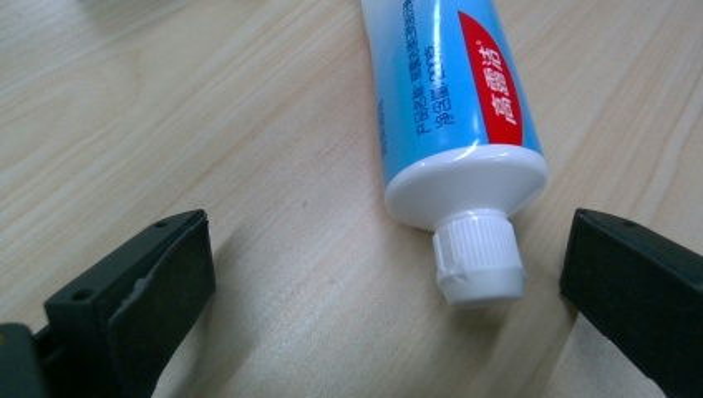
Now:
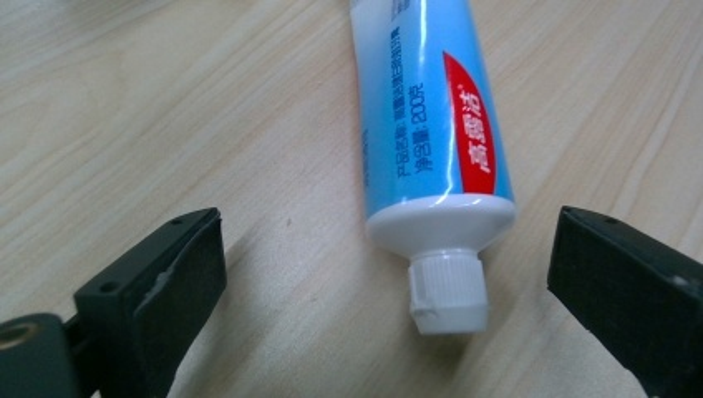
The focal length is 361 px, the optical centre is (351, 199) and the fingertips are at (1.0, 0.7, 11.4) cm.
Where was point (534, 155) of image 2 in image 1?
[560, 129]
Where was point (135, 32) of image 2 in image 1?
[152, 33]
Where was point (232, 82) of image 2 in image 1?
[246, 72]
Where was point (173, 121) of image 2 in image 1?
[188, 112]
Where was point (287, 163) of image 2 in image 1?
[302, 146]
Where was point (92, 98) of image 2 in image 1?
[110, 94]
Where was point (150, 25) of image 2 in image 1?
[166, 26]
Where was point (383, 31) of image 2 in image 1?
[395, 3]
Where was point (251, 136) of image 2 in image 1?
[265, 122]
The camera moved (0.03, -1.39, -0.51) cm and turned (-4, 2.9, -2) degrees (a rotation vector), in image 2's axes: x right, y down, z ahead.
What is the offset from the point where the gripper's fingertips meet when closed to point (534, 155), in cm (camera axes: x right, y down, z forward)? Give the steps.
Same point in image 1: (560, 129)
Lens distortion: small
Without the rotation = (560, 129) rotated by (4, -2.9, 2) degrees = (542, 112)
Parallax in y = 112 - 155 = -43 px
Pixels from centre = 112 - 199 = -87 px
Depth = (focal length × move down - pixels from centre × move ahead) / parallax = (361 × (-1.39) - (-87) × (-0.51)) / (-43) = (-501.79 - 44.37) / (-43) = -546.16 / (-43) = 12.7 cm
Right of the camera = (x - centre x) × depth / focal length = (534 - 351) × 12.7 / 361 = 6.4 cm
Down from the camera = (y - centre y) × depth / focal length = (155 - 199) × 12.7 / 361 = -1.5 cm
Offset = (right, down, depth) - fingertips = (6.4, -1.5, 12.7) - (1.0, 0.7, 11.4) = (5.4, -2.2, 1.3) cm
Is that point where the fingertips would close? no
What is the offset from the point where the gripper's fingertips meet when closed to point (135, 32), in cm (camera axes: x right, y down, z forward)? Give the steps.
Same point in image 1: (152, 33)
Lens distortion: small
Without the rotation = (152, 33) rotated by (4, -2.9, 2) degrees = (126, -12)
Parallax in y = -12 - 32 = -44 px
Pixels from centre = -12 - 199 = -211 px
Depth = (focal length × move down - pixels from centre × move ahead) / parallax = (361 × (-1.39) - (-211) × (-0.51)) / (-44) = (-501.79 - 107.61) / (-44) = -609.4 / (-44) = 13.8 cm
Right of the camera = (x - centre x) × depth / focal length = (135 - 351) × 13.8 / 361 = -8.3 cm
Down from the camera = (y - centre y) × depth / focal length = (32 - 199) × 13.8 / 361 = -6.4 cm
Offset = (right, down, depth) - fingertips = (-8.3, -6.4, 13.8) - (1.0, 0.7, 11.4) = (-9.3, -7.1, 2.4) cm
Is that point where the fingertips would close? no
